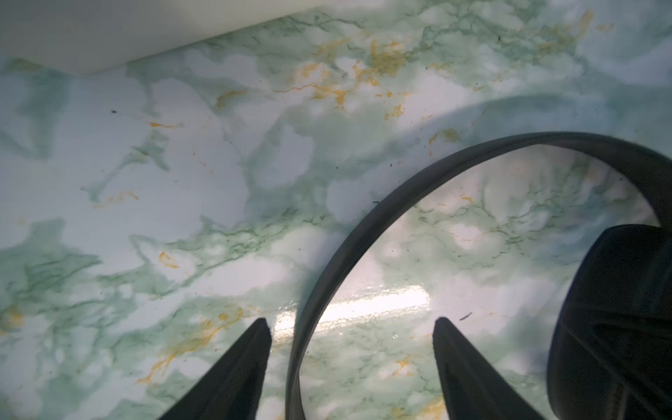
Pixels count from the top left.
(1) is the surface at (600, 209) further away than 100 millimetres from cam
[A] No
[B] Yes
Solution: B
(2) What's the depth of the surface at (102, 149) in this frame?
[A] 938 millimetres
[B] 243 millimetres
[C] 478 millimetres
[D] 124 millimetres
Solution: D
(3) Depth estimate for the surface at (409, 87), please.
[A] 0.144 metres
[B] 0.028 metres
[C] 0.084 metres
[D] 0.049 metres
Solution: A
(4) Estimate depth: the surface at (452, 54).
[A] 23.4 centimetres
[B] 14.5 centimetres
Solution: B
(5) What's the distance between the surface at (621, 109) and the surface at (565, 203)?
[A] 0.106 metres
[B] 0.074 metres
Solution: B
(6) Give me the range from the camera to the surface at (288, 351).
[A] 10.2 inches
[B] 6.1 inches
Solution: B
